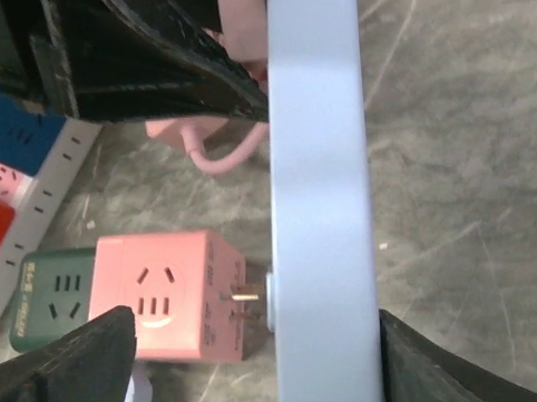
Q: Is it untrue that the socket block located at (51,304) is not left of the plug located at (169,275)?
A: yes
Q: Reading the photo left to right like a line of English text, do you come to the plug located at (169,275) after or before the photo's centre?
A: before
